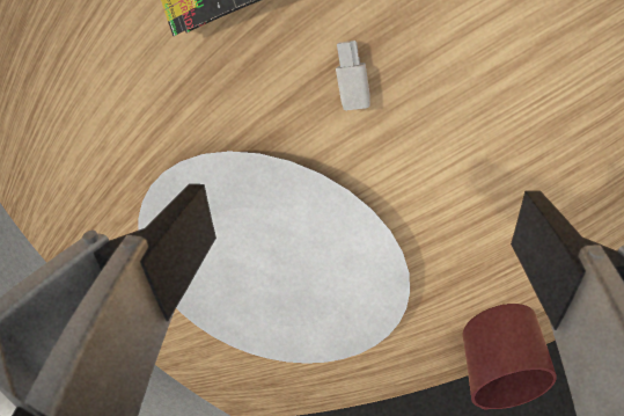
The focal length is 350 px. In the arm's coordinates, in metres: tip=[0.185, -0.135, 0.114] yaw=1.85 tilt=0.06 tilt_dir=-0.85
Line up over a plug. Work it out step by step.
Plug: pixel (352, 78)
Where the gripper would land: (377, 103)
Gap right in the image ~ -0.015 m
Gap up in the image ~ 0.020 m
Image right, in the arm's axes = (cos(yaw), sin(yaw)) = (cos(1.85), sin(1.85)) = (-0.276, 0.961)
Image up, in the arm's axes = (-sin(yaw), cos(yaw)) = (-0.961, -0.276)
Move = gap right * image right + gap up * image up = -0.015 * (-0.276, 0.961) + 0.020 * (-0.961, -0.276) = (-0.015, -0.020) m
New position = tip + move = (0.185, -0.135) + (-0.015, -0.020) = (0.170, -0.155) m
Distance to move = sqrt((-0.015)**2 + (-0.020)**2) = 0.025 m
Already lined up (within 0.02 m)? 0.025 >= 0.02, so no
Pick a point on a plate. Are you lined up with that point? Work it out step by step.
Plate: pixel (287, 260)
Where the gripper would land: (377, 103)
Gap right in the image ~ -0.071 m
Gap up in the image ~ -0.137 m
Image right, in the arm's axes = (cos(yaw), sin(yaw)) = (cos(1.85), sin(1.85)) = (-0.276, 0.961)
Image up, in the arm's axes = (-sin(yaw), cos(yaw)) = (-0.961, -0.276)
Move = gap right * image right + gap up * image up = -0.071 * (-0.276, 0.961) + (-0.137) * (-0.961, -0.276) = (0.151, -0.030) m
New position = tip + move = (0.185, -0.135) + (0.151, -0.030) = (0.336, -0.165) m
Distance to move = sqrt(0.151**2 + (-0.030)**2) = 0.154 m
Lined up (within 0.02 m)? 0.154 >= 0.02, so no
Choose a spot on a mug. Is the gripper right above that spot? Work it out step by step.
Mug: pixel (504, 352)
Where the gripper would land: (377, 103)
Gap right in the image ~ 0.120 m
Gap up in the image ~ -0.191 m
Image right, in the arm's axes = (cos(yaw), sin(yaw)) = (cos(1.85), sin(1.85)) = (-0.276, 0.961)
Image up, in the arm's axes = (-sin(yaw), cos(yaw)) = (-0.961, -0.276)
Move = gap right * image right + gap up * image up = 0.120 * (-0.276, 0.961) + (-0.191) * (-0.961, -0.276) = (0.150, 0.168) m
New position = tip + move = (0.185, -0.135) + (0.150, 0.168) = (0.335, 0.033) m
Distance to move = sqrt(0.150**2 + 0.168**2) = 0.225 m
Lined up (within 0.02 m)? 0.225 >= 0.02, so no
